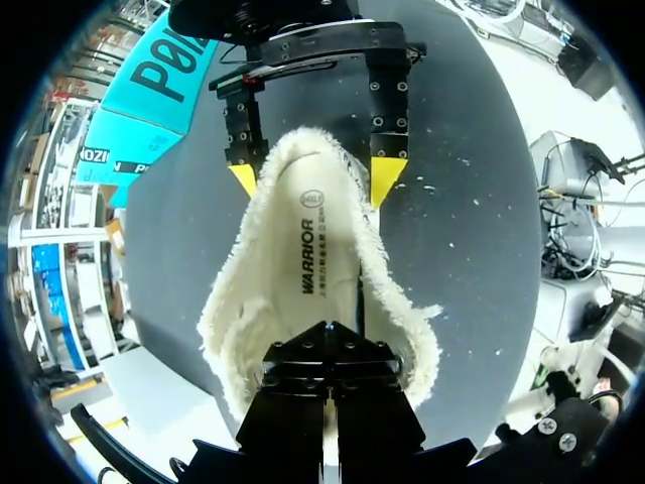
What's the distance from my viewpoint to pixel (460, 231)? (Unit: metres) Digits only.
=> 0.132
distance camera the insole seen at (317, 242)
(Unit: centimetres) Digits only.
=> 13.2
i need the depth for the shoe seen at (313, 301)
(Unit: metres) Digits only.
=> 0.131
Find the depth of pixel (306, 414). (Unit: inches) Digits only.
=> 2.0
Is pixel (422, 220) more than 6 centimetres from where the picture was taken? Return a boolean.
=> true
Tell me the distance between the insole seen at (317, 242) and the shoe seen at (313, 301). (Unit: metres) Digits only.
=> 0.037
